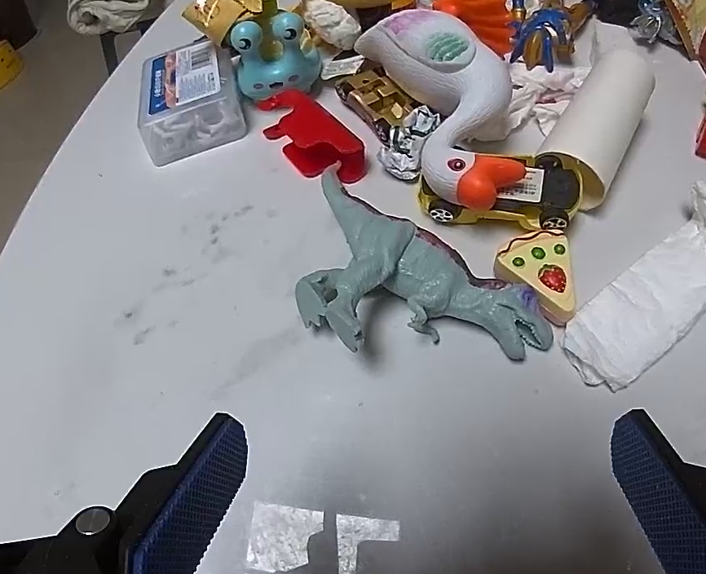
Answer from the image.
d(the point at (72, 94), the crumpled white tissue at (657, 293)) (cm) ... 204.6
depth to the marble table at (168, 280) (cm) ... 23.4
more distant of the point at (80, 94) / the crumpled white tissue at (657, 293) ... point at (80, 94)
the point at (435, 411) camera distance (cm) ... 18.8
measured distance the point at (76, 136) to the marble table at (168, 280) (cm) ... 17.1
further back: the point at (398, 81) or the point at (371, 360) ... point at (398, 81)
